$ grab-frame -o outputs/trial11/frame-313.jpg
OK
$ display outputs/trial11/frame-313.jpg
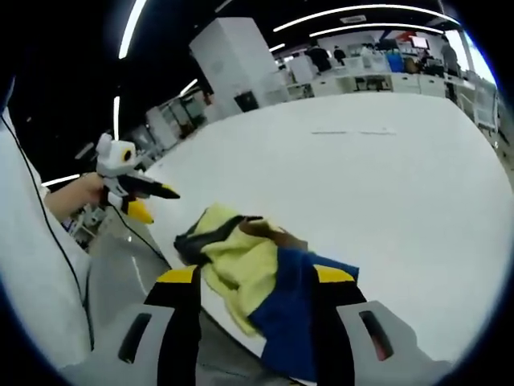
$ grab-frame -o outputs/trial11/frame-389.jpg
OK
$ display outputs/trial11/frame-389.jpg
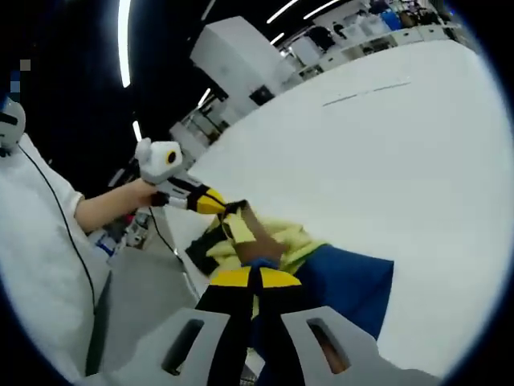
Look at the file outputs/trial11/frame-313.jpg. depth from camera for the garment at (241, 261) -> I'd estimate 233 mm.
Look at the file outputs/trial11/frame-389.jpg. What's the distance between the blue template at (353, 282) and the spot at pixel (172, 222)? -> Straight line: 756 mm.
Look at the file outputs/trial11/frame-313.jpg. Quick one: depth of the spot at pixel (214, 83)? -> I'd say 2884 mm.
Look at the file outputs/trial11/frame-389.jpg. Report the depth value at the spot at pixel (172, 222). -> Roughly 711 mm from the viewpoint.
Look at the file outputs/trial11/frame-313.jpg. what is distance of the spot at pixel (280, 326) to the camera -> 156 mm.
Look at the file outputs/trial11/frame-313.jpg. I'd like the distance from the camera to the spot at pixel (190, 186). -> Roughly 616 mm from the viewpoint.
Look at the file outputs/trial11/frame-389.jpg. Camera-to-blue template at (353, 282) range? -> 107 mm.
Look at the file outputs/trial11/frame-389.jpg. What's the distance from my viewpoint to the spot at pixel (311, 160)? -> Estimated at 294 mm.
